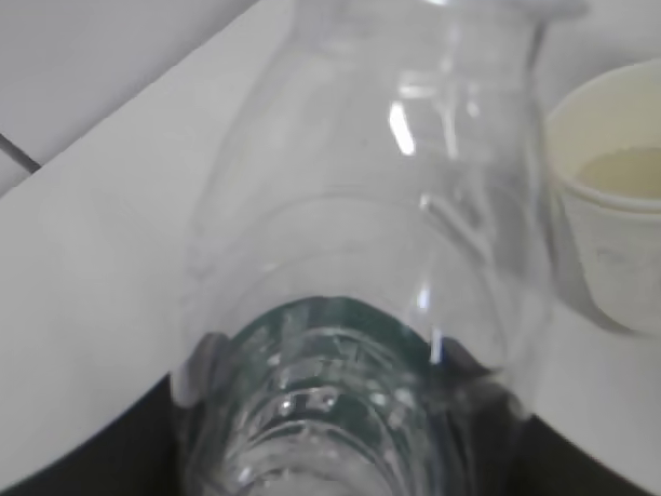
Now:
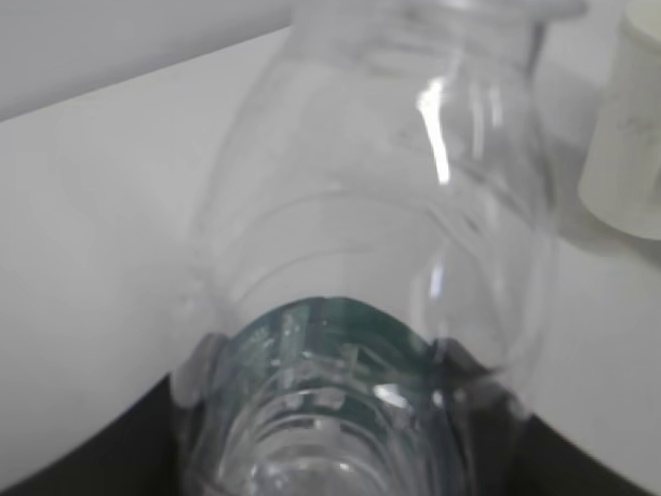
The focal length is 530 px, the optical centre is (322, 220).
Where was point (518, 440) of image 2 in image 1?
on the gripper
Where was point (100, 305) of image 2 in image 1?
[180, 261]
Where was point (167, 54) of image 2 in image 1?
[192, 25]
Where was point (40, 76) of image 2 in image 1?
[97, 81]
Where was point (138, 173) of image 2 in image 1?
[189, 145]
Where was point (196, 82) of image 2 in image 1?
[220, 44]
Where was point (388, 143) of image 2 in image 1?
[396, 59]
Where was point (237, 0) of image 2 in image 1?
out of view
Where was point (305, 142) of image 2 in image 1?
[320, 79]
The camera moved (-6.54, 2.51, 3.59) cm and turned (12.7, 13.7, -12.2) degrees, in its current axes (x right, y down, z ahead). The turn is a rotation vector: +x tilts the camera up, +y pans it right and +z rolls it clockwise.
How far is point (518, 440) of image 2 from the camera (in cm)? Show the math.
Same point in image 1: it moves with the camera, so can't triangulate
Depth by eye ~ 8.0 cm
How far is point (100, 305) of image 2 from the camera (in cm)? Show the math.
Same point in image 1: (180, 261)
Lens distortion: small
With the camera's turn undone = (180, 261) rotated by (-12.7, -13.7, 12.2) degrees = (3, 343)
Parallax in x = 3 - 100 = -97 px
Pixels from centre = 3 - 322 = -319 px
Depth = (focal length * move right - pixels from centre * move ahead) / parallax = (530 * (-6.54) - (-319) * 3.59) / (-97) = (-3466.2 - (-1145.21)) / (-97) = -2320.99 / (-97) = 23.9 cm
